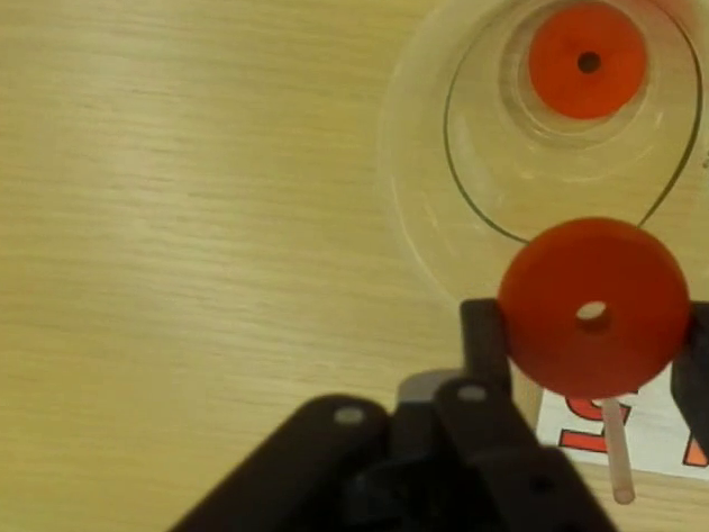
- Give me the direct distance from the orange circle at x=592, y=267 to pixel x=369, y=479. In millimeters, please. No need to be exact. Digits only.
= 70
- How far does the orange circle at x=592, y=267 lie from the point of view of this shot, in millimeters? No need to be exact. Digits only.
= 159
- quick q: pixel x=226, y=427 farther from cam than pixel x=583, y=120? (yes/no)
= Yes
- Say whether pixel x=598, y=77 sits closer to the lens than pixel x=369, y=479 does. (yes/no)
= No
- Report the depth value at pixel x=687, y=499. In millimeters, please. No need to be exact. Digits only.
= 325
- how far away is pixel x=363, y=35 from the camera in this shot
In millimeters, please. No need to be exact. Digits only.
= 274
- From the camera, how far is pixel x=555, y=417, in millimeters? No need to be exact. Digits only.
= 312
